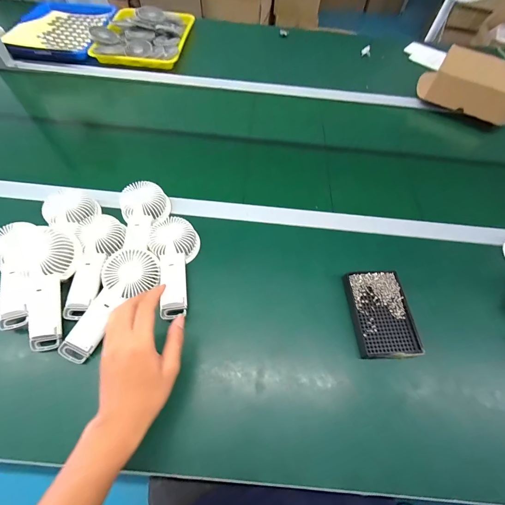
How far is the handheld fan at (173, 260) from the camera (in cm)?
45.9
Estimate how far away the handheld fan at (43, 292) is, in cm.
40.7
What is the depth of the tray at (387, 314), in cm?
44.2
